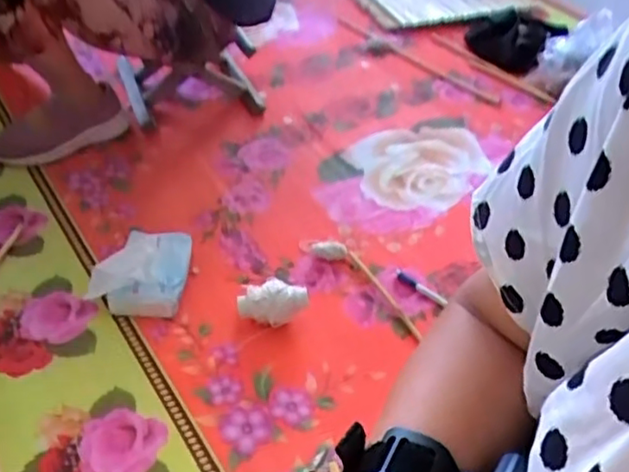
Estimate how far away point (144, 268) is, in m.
1.02
